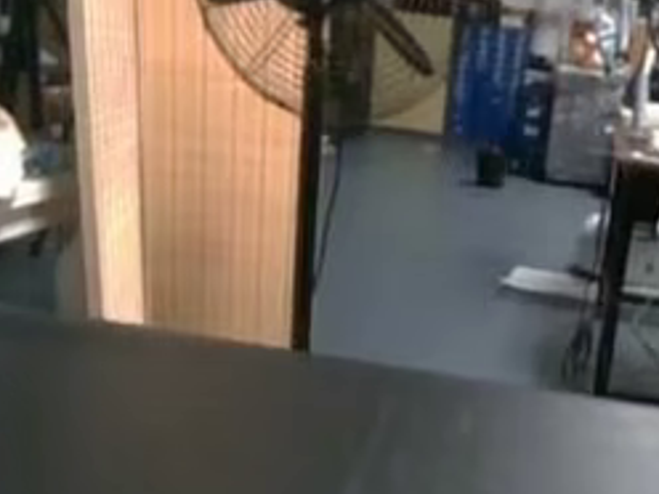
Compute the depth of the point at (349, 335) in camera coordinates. The point at (349, 335) sits about 298.2 centimetres away.
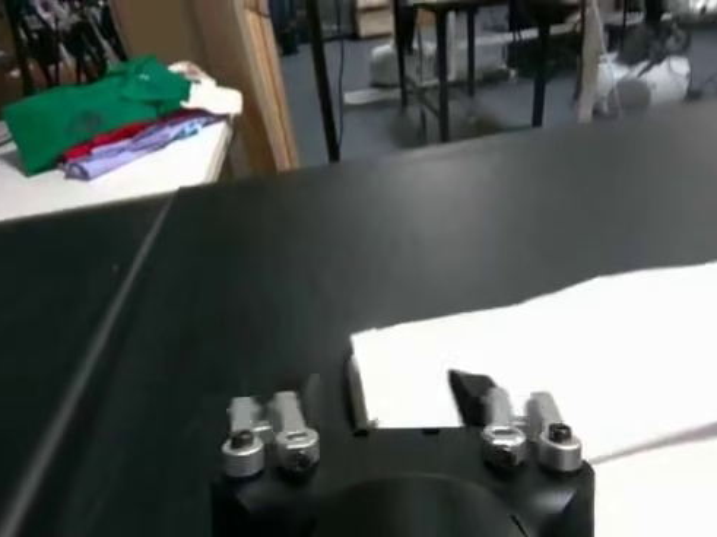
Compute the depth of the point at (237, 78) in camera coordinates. The point at (237, 78) sits about 104.0 centimetres away.
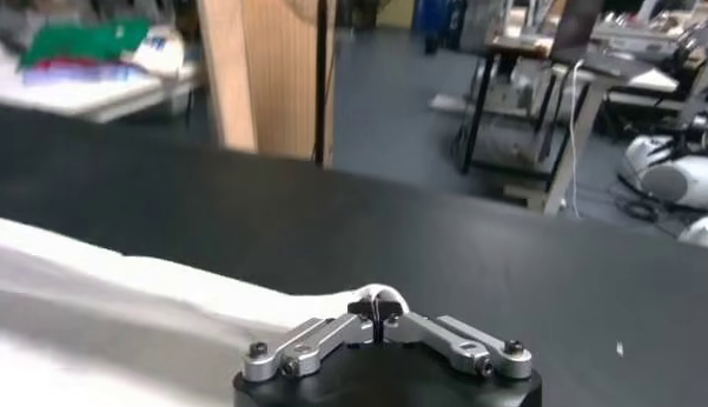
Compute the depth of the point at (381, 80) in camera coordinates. The point at (381, 80) sits about 409.4 centimetres away.
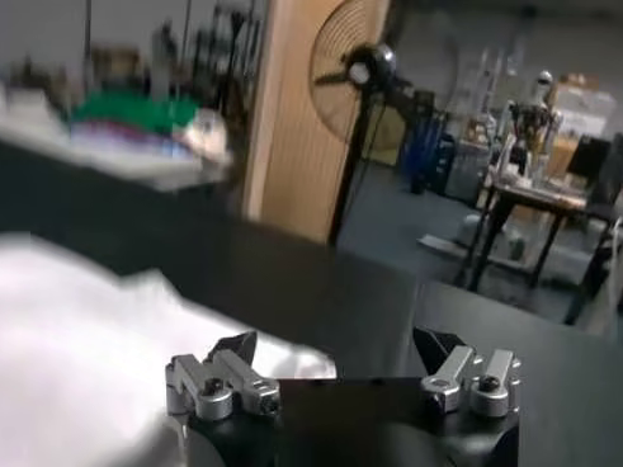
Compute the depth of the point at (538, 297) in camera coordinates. The point at (538, 297) sits about 292.6 centimetres away.
